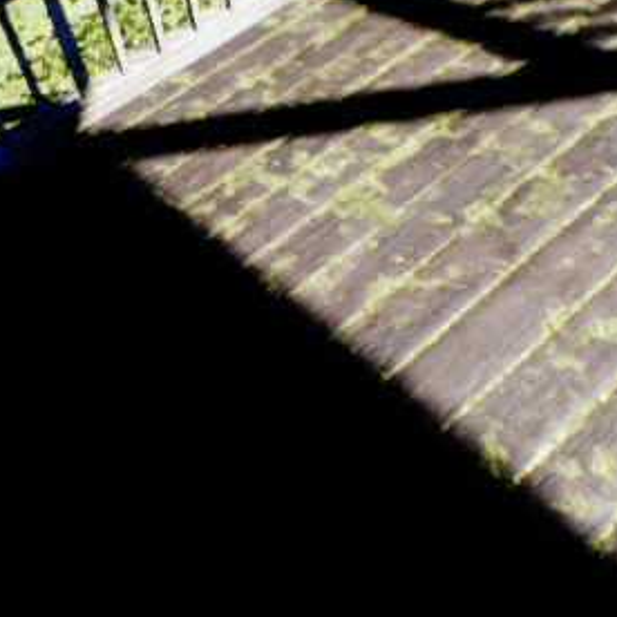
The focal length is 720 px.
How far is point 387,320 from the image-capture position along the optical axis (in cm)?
279

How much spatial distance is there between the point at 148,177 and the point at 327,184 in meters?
0.88

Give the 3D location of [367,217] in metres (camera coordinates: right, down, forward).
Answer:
(0.23, -0.40, 3.11)

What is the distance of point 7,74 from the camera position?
5973 mm

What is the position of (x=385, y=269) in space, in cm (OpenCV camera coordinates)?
(28, -18, 294)

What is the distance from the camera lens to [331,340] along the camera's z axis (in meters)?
2.75

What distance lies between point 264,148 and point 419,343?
51.2 inches

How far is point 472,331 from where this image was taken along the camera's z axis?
8.97 feet

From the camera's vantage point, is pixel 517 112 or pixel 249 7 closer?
pixel 517 112

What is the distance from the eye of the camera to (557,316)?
2.75 metres

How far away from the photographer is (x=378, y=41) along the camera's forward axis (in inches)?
154

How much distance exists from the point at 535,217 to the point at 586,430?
0.91m

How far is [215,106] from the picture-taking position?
371 centimetres

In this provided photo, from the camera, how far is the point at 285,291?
2910 millimetres

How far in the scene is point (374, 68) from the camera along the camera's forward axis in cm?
375

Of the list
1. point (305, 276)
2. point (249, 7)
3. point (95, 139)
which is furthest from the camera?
point (249, 7)

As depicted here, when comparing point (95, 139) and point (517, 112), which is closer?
point (517, 112)

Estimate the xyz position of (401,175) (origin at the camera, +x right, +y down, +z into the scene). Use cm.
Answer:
(39, -61, 325)

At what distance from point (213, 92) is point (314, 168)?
878 mm

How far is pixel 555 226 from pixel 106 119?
229 cm

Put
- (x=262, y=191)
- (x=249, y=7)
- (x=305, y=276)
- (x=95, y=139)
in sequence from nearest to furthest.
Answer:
(x=305, y=276)
(x=262, y=191)
(x=95, y=139)
(x=249, y=7)

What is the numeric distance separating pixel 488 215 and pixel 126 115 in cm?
196
